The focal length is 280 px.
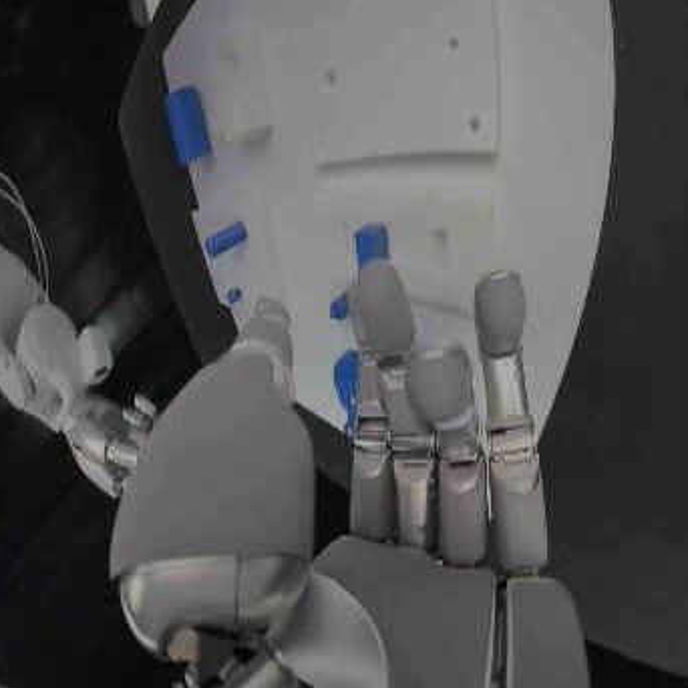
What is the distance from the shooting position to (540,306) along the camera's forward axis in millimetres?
129

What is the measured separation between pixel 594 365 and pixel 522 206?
8.7 centimetres

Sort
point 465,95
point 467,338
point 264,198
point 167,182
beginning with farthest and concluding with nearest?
point 167,182 → point 264,198 → point 467,338 → point 465,95

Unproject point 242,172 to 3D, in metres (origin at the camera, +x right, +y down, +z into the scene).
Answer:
(-0.088, -0.122, 0.218)

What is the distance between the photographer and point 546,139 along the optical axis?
0.096m

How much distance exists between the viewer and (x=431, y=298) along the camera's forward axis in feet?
0.514

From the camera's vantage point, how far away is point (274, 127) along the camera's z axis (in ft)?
0.584

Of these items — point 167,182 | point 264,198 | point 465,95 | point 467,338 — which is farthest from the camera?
point 167,182

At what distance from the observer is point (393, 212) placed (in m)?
0.150

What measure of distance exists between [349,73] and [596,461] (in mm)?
257

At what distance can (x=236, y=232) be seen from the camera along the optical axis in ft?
0.734

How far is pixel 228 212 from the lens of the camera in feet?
0.783

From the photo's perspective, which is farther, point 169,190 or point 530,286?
point 169,190

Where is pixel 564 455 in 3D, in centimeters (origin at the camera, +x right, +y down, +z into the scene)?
(16.2, 6.1, 15.5)

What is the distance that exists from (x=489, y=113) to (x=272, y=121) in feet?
0.475

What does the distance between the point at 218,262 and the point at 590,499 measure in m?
0.396

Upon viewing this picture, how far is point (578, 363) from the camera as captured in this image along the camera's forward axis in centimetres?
12.9

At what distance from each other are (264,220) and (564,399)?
24.7 centimetres

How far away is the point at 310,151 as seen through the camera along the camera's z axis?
0.558 ft

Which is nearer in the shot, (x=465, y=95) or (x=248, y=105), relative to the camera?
(x=465, y=95)

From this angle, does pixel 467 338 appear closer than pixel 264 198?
Yes

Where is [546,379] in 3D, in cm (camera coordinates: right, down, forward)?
(12.4, 1.4, 14.1)

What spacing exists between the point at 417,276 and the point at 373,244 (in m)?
0.031
